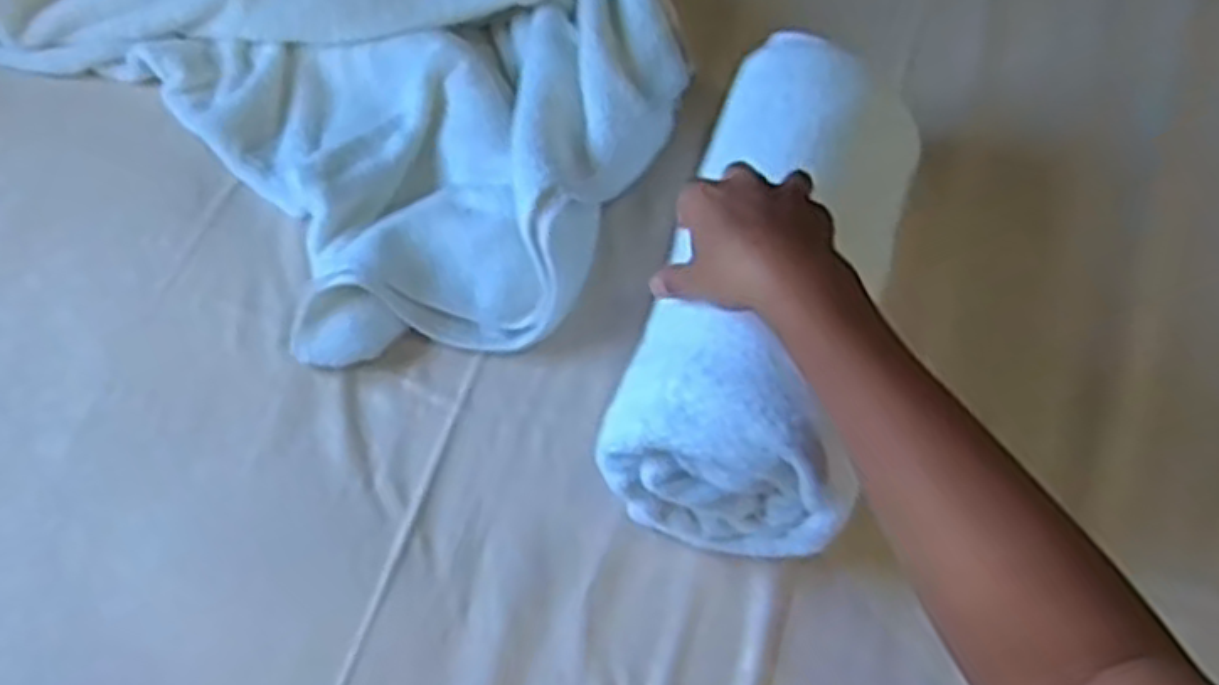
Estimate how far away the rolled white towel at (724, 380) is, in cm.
64.1
